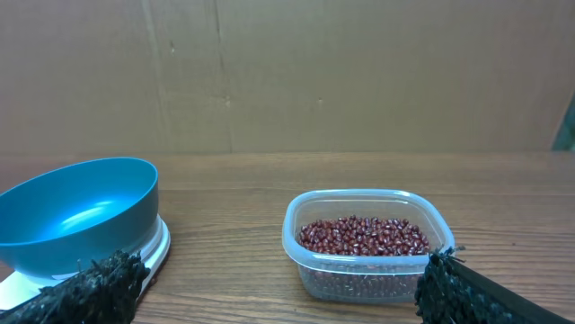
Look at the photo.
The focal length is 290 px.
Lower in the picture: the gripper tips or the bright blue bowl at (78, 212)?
the gripper tips
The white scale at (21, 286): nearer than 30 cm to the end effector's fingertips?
no
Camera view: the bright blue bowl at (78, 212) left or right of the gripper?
left
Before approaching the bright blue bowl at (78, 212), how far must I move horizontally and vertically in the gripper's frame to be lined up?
left by 26.7 cm, down by 14.4 cm
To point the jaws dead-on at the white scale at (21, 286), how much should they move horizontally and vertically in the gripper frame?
left by 27.7 cm, down by 17.4 cm
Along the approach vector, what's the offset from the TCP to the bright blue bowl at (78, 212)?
around 23.7 cm
